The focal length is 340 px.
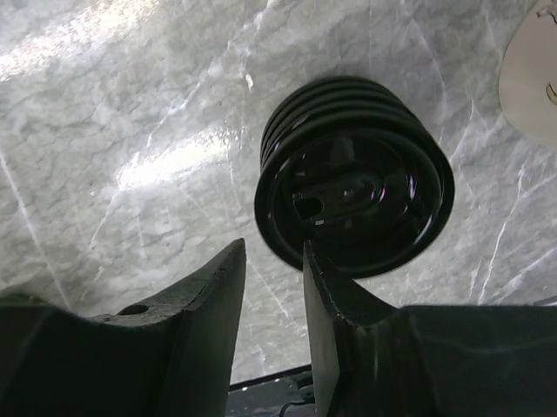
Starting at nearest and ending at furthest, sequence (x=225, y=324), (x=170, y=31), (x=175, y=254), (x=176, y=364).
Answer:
(x=176, y=364), (x=225, y=324), (x=170, y=31), (x=175, y=254)

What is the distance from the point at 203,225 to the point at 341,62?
0.143 meters

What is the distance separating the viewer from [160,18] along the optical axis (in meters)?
0.175

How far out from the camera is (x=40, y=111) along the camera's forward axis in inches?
7.73

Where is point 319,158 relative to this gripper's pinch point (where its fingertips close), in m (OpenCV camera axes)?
(0.021, -0.041, 0.009)

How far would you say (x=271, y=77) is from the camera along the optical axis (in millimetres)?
194

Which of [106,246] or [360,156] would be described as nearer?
[360,156]

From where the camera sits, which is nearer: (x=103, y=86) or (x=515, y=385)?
(x=515, y=385)

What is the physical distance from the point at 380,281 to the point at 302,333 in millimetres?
92

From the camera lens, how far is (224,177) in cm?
22.7

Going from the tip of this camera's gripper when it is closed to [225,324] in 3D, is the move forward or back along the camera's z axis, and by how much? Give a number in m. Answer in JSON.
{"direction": "back", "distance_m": 0.040}

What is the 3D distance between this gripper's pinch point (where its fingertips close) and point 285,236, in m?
0.026

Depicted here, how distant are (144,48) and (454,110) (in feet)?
0.609

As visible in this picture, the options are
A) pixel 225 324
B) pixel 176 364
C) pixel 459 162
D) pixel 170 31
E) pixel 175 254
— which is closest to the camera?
pixel 176 364

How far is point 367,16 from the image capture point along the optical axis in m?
0.181

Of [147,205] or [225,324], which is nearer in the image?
[225,324]

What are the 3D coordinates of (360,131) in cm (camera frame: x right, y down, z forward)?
(3.1, -3.1, 14.2)

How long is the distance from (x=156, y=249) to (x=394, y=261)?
173 millimetres

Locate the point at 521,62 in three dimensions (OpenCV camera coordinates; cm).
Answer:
(13.0, -7.9, 18.5)

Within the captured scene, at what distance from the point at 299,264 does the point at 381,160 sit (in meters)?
0.069

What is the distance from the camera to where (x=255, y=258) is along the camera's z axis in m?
0.267

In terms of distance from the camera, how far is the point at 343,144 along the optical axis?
0.504 feet

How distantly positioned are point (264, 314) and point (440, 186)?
0.205 metres

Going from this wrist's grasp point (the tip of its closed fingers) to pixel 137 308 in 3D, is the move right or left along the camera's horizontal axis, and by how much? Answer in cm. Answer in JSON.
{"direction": "left", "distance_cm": 2.8}

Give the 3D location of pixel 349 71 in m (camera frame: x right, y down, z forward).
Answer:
(0.037, -0.077, 0.195)

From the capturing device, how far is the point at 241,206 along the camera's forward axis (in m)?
0.240

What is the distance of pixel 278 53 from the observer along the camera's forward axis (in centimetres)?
18.8
